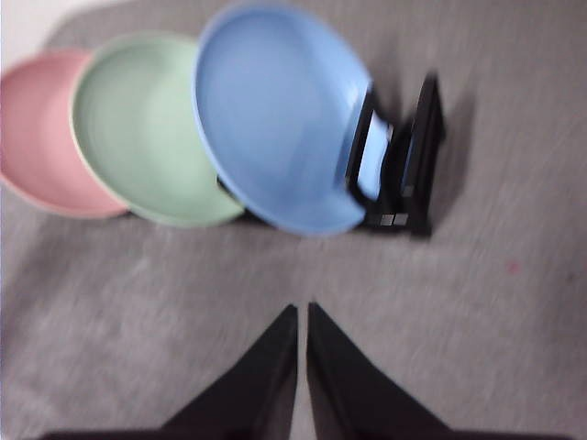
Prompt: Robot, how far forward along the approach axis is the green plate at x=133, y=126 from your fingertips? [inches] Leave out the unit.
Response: 12.1

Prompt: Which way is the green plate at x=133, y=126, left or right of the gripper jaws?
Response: left

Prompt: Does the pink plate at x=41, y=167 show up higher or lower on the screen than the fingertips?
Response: Higher

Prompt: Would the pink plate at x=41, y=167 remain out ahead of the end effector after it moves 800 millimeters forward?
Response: Nope

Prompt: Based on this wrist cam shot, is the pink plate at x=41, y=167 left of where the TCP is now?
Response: Yep

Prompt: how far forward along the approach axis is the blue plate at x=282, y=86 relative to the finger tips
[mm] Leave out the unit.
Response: 277

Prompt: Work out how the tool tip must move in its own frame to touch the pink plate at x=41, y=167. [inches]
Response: left 11.2, then down 1.6, then forward 13.5

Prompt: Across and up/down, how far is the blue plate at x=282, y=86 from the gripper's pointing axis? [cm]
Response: left 1.7, then up 4.9

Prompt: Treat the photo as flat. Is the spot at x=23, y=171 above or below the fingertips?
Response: Above

